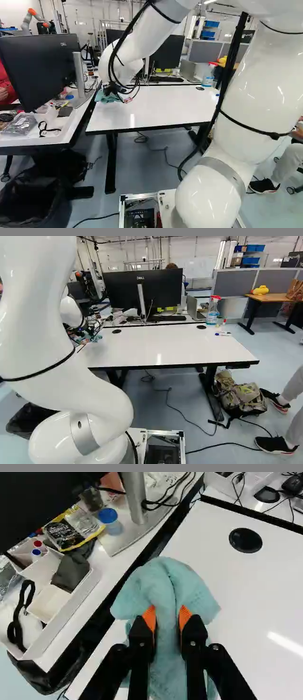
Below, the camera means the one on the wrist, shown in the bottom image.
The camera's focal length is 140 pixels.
<question>Who's farther from the camera here, the white tray @ <50, 638> or the blue-lidded jar @ <107, 519>?</question>
<answer>the blue-lidded jar</answer>
<question>Along the viewing direction, how far away is the monitor @ <17, 490>?</question>
<answer>approx. 230 mm</answer>
<question>Tell me the width of the dark cloth @ <71, 570> in the real world.</question>
<answer>approx. 67 mm</answer>
<question>Could you estimate how far the black strap @ <12, 630> is from the camera?</question>
<answer>approx. 325 mm</answer>
<question>Estimate how far from the lens the dark cloth @ <71, 570> is.</question>
<answer>approx. 334 mm</answer>
